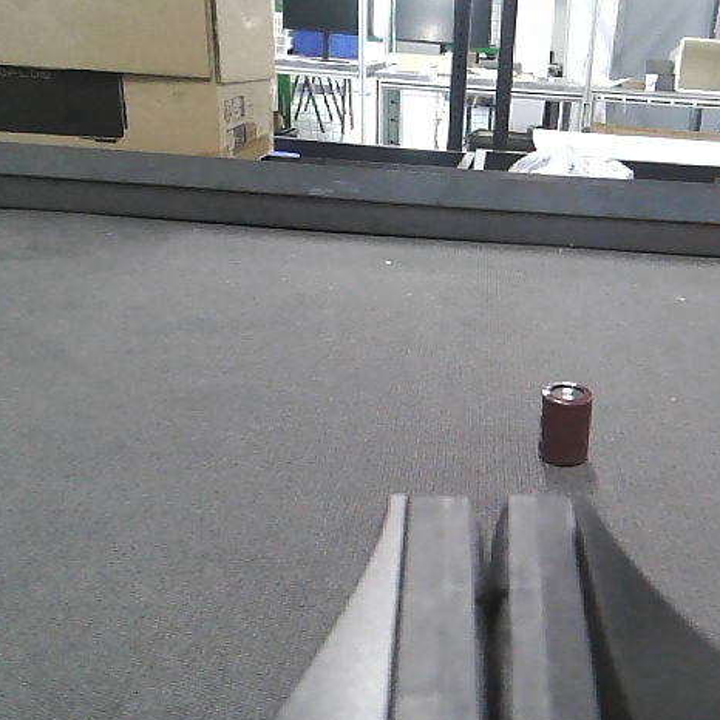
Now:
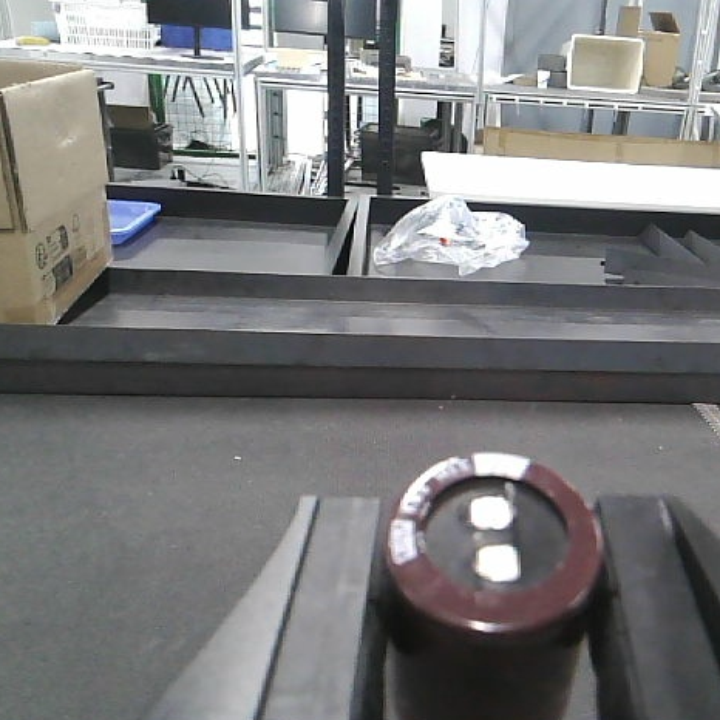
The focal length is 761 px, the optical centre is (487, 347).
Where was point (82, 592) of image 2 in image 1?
[273, 312]
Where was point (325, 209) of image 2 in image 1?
[445, 160]
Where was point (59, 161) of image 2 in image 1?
[244, 38]
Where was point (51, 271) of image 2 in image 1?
[233, 129]
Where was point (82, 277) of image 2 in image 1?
[252, 150]
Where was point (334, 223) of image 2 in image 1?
[453, 174]
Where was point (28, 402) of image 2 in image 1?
[214, 227]
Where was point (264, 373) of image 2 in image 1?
[408, 211]
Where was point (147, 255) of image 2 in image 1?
hidden
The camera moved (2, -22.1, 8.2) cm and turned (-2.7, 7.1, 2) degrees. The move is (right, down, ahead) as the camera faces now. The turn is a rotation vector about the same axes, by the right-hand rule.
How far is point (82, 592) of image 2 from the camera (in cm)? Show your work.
Same point in image 1: (273, 312)
Lens distortion: small
With the camera's turn undone = (273, 312) rotated by (2.7, -7.1, -2) degrees = (164, 283)
Disparity in y = 283 - 592 = -309 px
Pixels from centre = 283 - 347 = -64 px
Depth = (focal length · move down - pixels from centre · move ahead) / disparity = (761 · (-22.1) - (-64) · 8.2) / (-309) = (-16818.1 - (-524.8)) / (-309) = -16293.3 / (-309) = 52.7 cm
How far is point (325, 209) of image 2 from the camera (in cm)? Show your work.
Same point in image 1: (445, 160)
Lens distortion: small
With the camera's turn undone = (445, 160) rotated by (2.7, -7.1, -2) degrees = (341, 122)
Disparity in y = 122 - 209 = -87 px
Pixels from centre = 122 - 347 = -225 px
Depth = (focal length · move down - pixels from centre · move ahead) / disparity = (761 · (-22.1) - (-225) · 8.2) / (-87) = (-16818.1 - (-1845)) / (-87) = -14973.1 / (-87) = 172.1 cm
